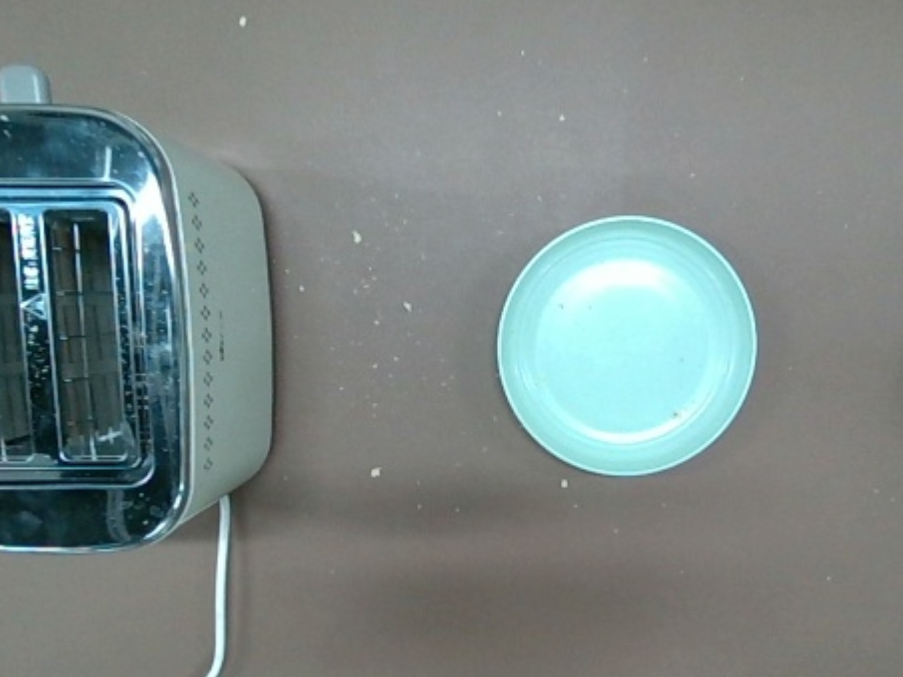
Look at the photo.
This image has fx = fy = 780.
With the wrist camera held in place, toward which side should the blue plate at column 628, row 336 be moved to centre it horizontally in the image?
Left
For the blue plate at column 628, row 336, the stationary target, which direction must the toaster be moved horizontally in the image?
Right
Would a 30 cm gap between the fingers be too small for the blue plate at column 628, row 336?
No
